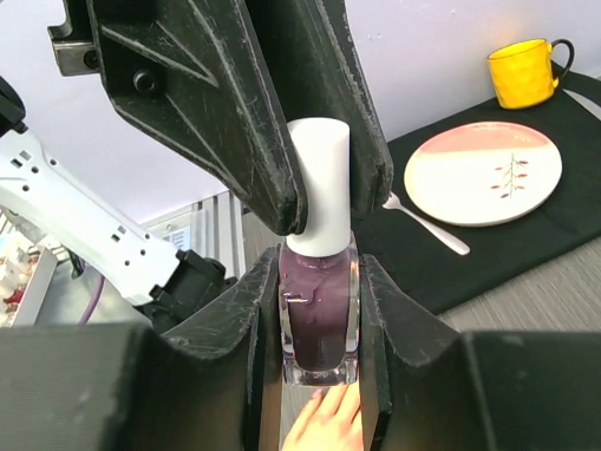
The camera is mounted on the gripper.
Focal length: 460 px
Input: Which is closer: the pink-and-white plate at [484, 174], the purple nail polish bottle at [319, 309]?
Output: purple nail polish bottle
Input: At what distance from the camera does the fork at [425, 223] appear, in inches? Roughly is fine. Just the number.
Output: 24
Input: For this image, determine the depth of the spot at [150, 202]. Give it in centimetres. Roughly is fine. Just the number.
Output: 83
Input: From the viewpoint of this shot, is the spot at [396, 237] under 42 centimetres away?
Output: no
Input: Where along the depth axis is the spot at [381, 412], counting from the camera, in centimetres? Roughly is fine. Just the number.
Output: 8
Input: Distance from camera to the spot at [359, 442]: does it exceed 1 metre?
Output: no
